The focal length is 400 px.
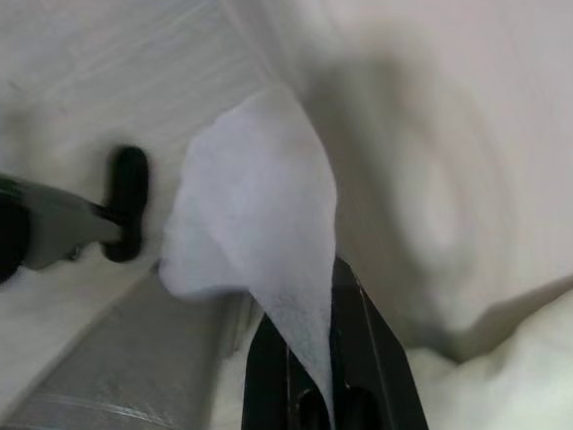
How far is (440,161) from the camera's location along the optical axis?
169 millimetres

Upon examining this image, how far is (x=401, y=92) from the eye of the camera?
16.7cm

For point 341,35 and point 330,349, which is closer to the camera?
point 330,349

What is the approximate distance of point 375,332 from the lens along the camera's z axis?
72 millimetres

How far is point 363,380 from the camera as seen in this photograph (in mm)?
65

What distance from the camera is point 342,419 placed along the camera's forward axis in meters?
0.065

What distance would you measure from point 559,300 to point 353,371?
0.148 metres

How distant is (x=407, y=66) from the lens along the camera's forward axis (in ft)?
0.544

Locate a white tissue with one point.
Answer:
[251, 213]

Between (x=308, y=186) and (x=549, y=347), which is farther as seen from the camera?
(x=549, y=347)

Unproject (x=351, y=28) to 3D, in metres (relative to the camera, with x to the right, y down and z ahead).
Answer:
(0.028, -0.079, 0.168)

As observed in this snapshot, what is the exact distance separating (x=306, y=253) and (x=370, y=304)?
0.015 meters

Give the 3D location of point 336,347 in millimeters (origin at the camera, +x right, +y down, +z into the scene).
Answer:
(9, 23, 69)

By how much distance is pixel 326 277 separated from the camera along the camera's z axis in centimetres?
7.4

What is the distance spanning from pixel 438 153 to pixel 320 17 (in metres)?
0.077

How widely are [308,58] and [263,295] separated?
13.3 centimetres

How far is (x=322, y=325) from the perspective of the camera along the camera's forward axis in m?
0.072
